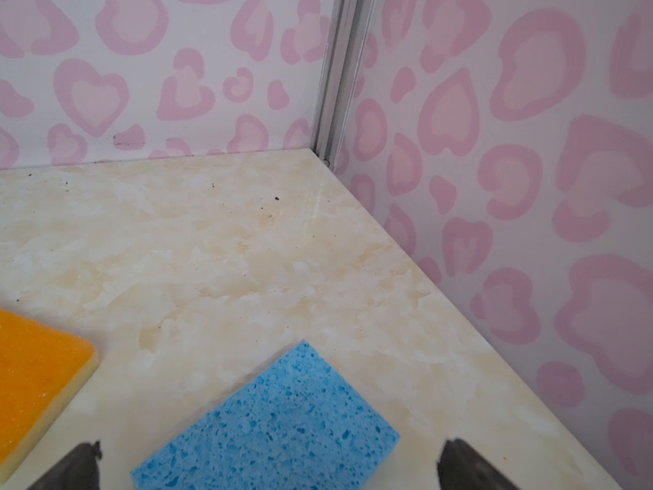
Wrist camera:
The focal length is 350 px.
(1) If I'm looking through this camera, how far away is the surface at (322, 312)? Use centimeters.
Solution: 27.1 centimeters.
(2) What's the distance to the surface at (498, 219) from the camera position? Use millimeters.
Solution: 339 millimeters.
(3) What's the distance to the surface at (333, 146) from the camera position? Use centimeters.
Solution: 51.4 centimeters.
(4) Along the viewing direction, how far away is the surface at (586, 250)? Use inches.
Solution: 11.4 inches.
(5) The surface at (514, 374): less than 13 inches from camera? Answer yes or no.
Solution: Yes.
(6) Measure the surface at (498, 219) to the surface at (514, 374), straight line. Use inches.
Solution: 5.1 inches.
